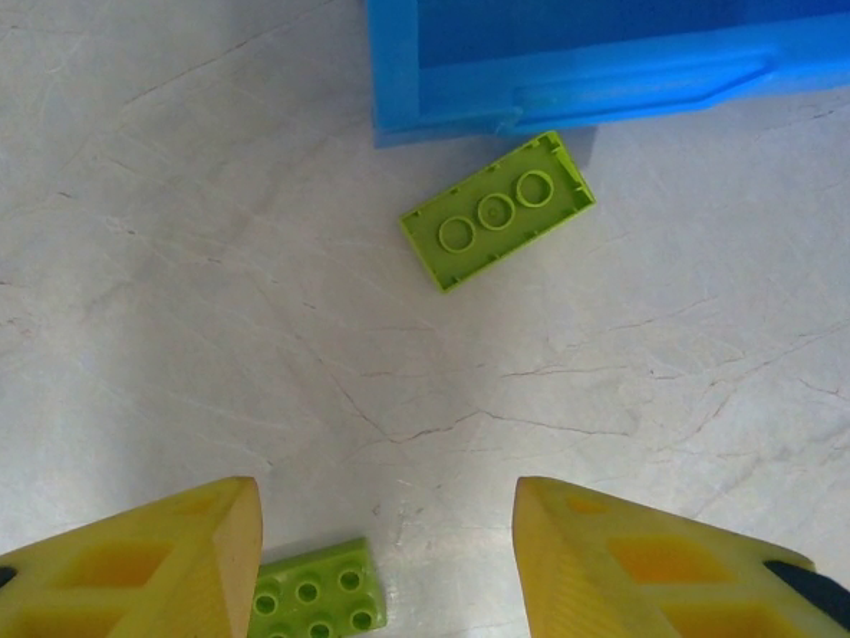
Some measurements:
Question: In the left-right direction, how far is the sorted green brick @ (526, 193) from the fingers (m)?
Answer: 0.051 m right.

Question: The sorted green brick @ (526, 193) is how far from the camera (m)?
Answer: Approximately 0.203 m.

Question: What's the left-right and up-down distance between where the gripper is pointing and the blue tray @ (497, 40) (m)?
Answer: 0.042 m right; 0.066 m up.

Question: By how much should the gripper move forward to bring its tips level with the blue tray @ (497, 40) (m)?
Answer: Approximately 0.157 m.

